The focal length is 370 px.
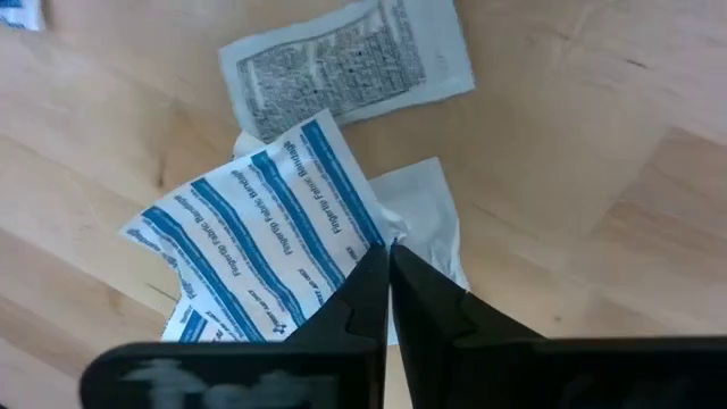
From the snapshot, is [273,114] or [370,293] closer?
[370,293]

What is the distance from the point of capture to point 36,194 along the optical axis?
14.6cm

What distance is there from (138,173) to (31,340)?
5.38 inches

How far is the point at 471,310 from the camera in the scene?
0.223 ft

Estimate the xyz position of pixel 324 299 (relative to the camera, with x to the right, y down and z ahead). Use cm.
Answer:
(-1.2, 3.0, 11.6)

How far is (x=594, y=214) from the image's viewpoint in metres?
0.089

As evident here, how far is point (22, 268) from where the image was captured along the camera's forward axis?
0.167 meters

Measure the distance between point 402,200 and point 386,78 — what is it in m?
0.032

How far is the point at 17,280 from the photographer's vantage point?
0.171 metres

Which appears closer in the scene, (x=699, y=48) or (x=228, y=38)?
(x=699, y=48)

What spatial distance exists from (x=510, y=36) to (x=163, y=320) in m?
0.159

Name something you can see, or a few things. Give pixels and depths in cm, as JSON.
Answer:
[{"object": "grey-printed packet", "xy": [345, 63], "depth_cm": 8.9}, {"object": "blue-striped packet", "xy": [261, 227], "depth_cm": 11.0}]

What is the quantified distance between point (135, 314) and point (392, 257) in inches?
4.79

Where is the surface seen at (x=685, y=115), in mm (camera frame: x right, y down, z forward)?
(68, -18, 77)

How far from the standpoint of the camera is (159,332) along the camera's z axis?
0.154 metres

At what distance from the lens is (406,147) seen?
9.5 centimetres

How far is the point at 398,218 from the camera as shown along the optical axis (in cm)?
10.1

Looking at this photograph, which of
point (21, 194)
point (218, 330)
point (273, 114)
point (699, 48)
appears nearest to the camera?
point (699, 48)
